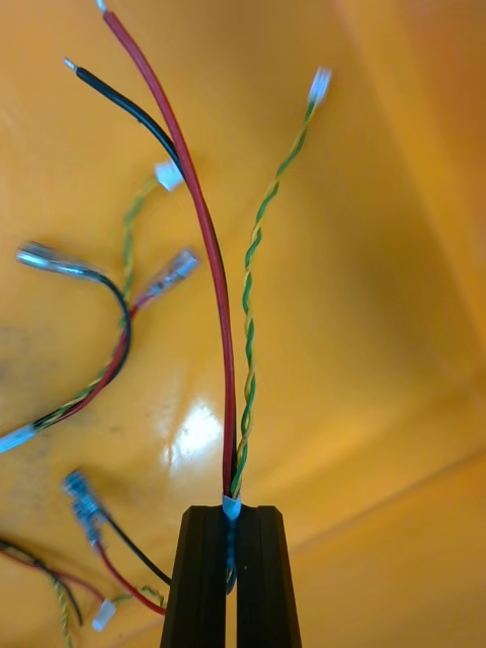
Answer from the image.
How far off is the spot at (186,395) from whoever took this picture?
Approximately 14 centimetres.
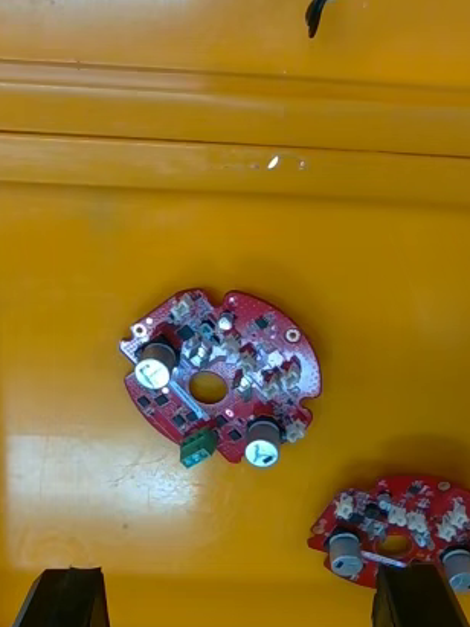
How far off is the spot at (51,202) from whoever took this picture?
Approximately 26 centimetres.
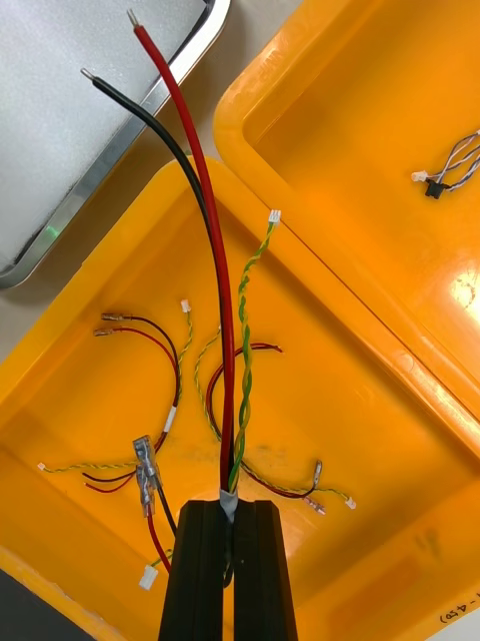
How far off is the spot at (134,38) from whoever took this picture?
Approximately 24 centimetres.
